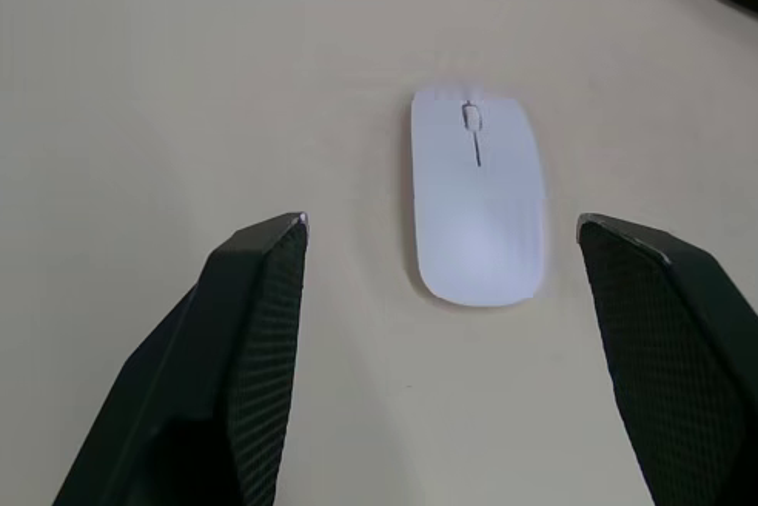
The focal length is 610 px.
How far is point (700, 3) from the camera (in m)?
0.333
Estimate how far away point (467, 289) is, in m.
0.227
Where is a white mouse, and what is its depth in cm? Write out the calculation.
Position in the image: (479, 196)
Endpoints: (415, 199), (545, 193)
Apparent span = sqrt((545 - 415)^2 + (199 - 193)^2) = 130 px
True span ≈ 5.3 cm
Depth = focal length * true span / apparent span = 610 * 5.3 / 130 = 24.9 cm
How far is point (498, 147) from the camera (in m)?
0.260
